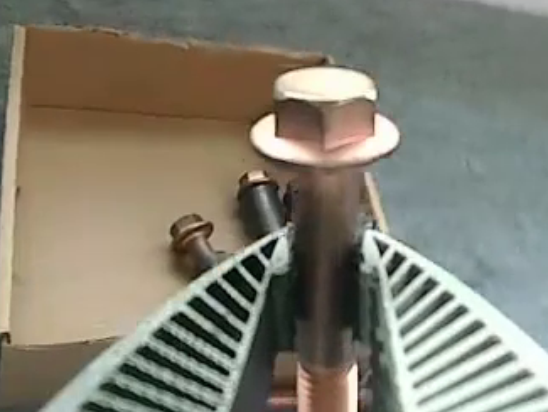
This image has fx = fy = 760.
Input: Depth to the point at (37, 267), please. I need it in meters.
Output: 0.326 m
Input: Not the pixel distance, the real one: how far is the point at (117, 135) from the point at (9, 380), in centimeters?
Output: 14.1 cm
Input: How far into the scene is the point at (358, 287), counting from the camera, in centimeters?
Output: 11.9 cm
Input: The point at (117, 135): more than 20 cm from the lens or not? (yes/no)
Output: yes
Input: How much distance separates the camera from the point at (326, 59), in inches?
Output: 15.2 in
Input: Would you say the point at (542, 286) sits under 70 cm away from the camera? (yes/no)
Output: yes
